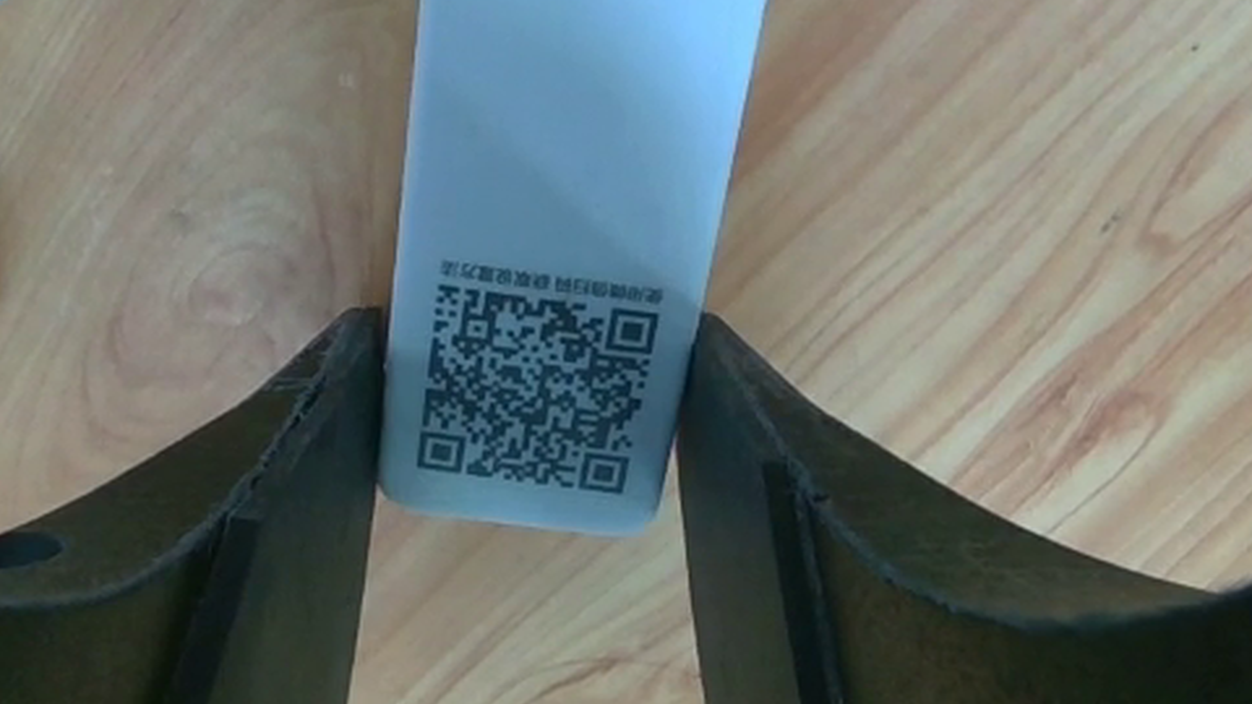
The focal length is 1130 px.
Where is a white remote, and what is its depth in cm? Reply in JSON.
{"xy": [575, 61], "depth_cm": 11.6}
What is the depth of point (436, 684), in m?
0.175
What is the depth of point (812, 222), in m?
0.146
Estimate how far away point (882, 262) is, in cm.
14.8
